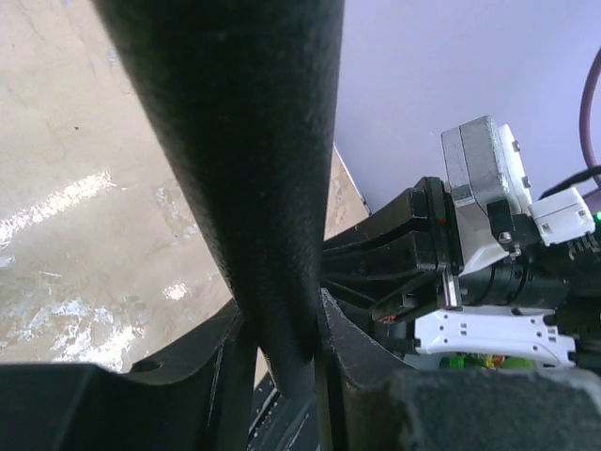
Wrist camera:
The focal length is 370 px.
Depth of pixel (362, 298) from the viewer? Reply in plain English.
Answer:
The distance between the lens and pixel (362, 298) is 26.5cm.
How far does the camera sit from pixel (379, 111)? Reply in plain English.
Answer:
Pixel (379, 111) is at a depth of 70.8cm.
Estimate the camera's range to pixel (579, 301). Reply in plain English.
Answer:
In camera coordinates, pixel (579, 301) has a depth of 25.5cm.
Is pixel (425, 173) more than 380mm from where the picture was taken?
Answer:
Yes.
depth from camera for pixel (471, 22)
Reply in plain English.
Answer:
The range from the camera to pixel (471, 22) is 55.9cm.
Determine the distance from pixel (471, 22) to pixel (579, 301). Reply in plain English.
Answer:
A string stretched from pixel (471, 22) to pixel (579, 301) would measure 48.3cm.
